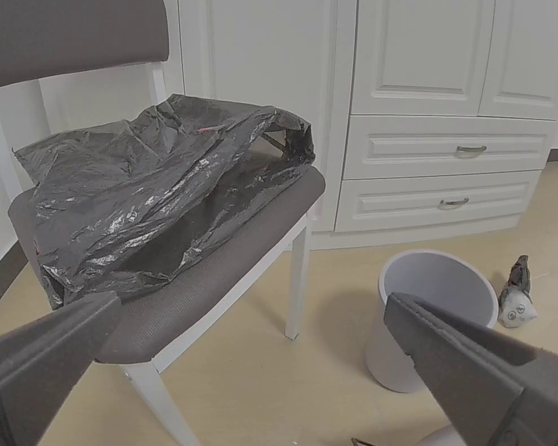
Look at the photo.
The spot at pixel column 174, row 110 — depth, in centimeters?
I'd estimate 47.4 centimeters.
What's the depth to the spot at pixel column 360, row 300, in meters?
Looks like 0.799 meters.
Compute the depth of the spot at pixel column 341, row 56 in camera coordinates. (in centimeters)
58.6 centimeters, roughly.
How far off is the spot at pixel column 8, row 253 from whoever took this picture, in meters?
Close to 0.706 meters.
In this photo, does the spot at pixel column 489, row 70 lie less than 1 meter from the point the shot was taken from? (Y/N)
Y
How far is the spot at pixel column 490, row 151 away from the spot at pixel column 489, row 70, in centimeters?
~25.3 centimeters
